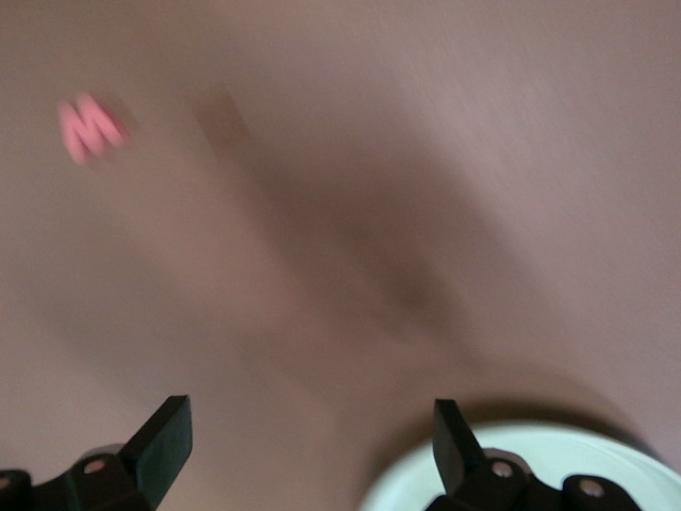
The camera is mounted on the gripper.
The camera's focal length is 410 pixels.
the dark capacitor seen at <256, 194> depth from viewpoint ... Not in the image
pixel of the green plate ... <552, 467>
